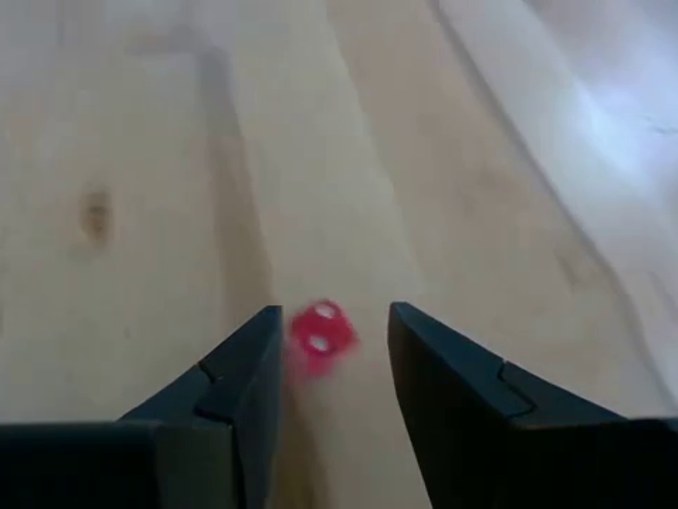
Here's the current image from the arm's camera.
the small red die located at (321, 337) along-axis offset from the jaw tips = 8 mm.
